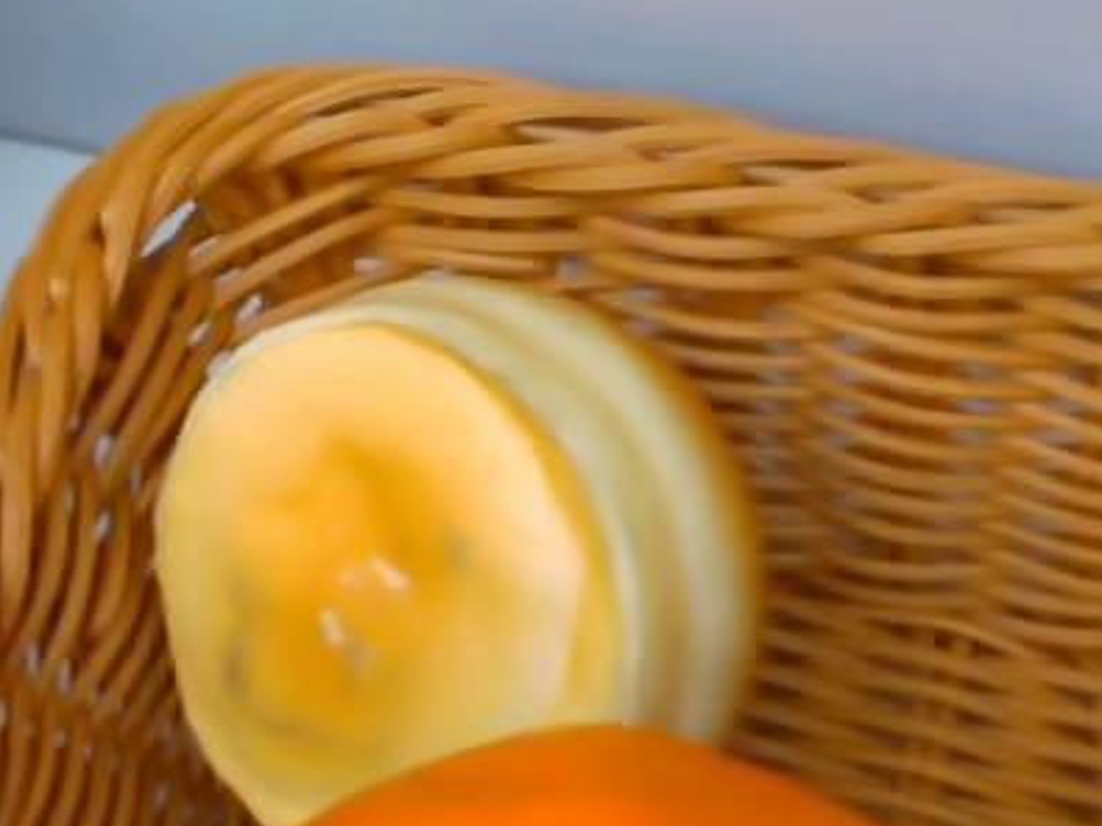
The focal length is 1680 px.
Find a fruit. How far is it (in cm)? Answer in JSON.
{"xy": [456, 523], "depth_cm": 17.9}
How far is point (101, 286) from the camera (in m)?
0.196
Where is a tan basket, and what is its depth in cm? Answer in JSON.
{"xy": [1081, 445], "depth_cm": 21.8}
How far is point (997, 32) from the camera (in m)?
0.203
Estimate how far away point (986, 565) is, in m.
0.233
